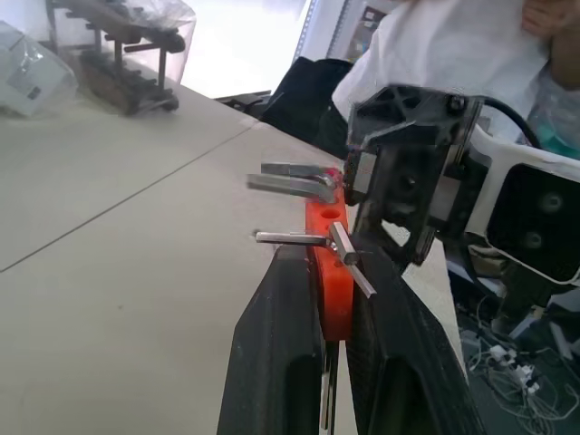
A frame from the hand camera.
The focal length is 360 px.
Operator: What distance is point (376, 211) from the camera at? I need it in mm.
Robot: Around 160 millimetres
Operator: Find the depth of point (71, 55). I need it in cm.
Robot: Around 49.7 centimetres
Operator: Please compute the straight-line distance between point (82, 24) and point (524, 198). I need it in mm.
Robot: Around 556 millimetres
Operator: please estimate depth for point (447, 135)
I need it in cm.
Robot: Around 14.4 centimetres
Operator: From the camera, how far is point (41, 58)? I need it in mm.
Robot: Around 402 millimetres
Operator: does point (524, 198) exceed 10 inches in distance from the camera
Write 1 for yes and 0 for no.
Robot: 0
